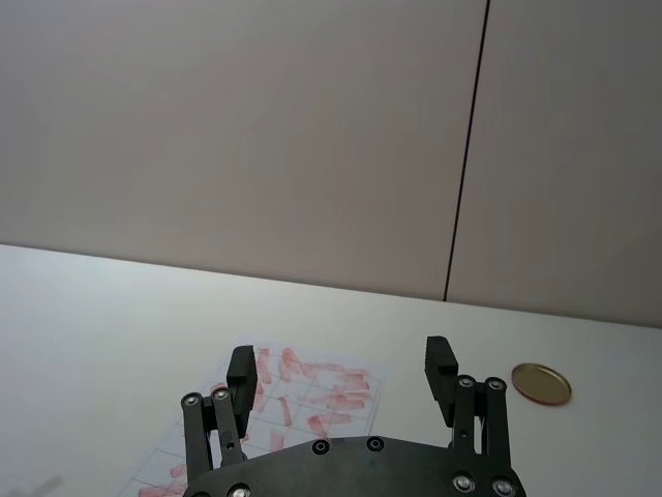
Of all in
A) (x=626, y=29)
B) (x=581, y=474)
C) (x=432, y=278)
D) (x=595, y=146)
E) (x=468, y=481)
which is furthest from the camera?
(x=432, y=278)

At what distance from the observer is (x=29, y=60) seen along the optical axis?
619 mm

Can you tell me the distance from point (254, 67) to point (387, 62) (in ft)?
0.58

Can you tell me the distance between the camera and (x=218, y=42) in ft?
1.79

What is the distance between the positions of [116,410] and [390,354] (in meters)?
0.33

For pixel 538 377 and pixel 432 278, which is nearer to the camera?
pixel 538 377

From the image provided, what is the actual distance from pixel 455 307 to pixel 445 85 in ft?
1.05

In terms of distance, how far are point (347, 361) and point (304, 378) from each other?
6.0 cm

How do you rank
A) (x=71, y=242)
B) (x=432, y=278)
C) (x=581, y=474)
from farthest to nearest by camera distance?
(x=71, y=242), (x=432, y=278), (x=581, y=474)

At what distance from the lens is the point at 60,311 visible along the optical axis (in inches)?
23.65

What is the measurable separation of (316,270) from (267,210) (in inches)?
4.96

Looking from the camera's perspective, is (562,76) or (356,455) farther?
(562,76)

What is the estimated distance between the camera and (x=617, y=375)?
1.635ft

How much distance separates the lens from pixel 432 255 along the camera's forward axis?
2.011ft

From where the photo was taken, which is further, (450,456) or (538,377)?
(538,377)

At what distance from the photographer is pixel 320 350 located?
53.3 centimetres

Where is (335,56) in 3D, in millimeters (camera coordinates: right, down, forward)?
(11, -247, 520)

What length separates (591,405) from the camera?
0.46m

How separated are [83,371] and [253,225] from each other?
0.31 metres

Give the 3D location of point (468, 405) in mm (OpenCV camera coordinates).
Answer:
(50, 56, 145)

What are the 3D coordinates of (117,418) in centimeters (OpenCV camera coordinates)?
(-22.5, 18.2, 43.3)

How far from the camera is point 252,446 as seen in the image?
16.00 inches

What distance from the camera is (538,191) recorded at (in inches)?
21.16
